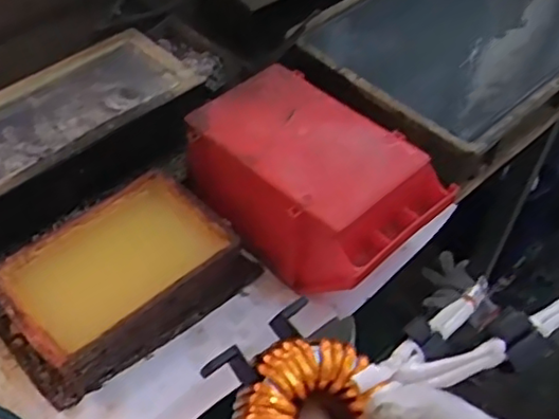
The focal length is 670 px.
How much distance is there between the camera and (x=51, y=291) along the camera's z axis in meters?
0.582

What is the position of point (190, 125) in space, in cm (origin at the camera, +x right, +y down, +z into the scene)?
(-8.9, -8.4, 66.2)

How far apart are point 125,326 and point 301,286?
6.85 inches

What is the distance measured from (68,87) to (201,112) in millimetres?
182

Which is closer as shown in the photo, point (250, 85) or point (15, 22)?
point (250, 85)

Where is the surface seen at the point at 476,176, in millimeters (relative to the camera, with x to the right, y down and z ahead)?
(237, -40, 814)

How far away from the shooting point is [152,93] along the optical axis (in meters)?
0.737

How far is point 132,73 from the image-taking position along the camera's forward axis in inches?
30.20

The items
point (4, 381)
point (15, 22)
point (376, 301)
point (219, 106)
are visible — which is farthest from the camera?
point (376, 301)

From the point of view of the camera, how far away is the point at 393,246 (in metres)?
0.605

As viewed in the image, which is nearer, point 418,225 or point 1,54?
point 418,225

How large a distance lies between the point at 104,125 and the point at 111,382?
0.266 meters

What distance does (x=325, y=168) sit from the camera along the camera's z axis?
612mm

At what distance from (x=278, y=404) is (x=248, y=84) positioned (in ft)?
1.470

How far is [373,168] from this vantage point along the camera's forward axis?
623 mm

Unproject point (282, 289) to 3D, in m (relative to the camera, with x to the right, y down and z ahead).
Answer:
(0.003, 0.079, 0.664)

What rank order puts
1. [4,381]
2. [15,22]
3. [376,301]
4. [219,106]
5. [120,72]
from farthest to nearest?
[376,301] → [15,22] → [120,72] → [219,106] → [4,381]

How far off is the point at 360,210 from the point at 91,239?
0.249 metres

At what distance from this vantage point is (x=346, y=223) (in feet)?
1.872

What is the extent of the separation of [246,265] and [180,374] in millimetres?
127

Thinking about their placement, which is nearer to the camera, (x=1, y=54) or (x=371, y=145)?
(x=371, y=145)

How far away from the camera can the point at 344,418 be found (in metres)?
0.324

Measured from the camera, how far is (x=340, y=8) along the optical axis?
86.8 cm
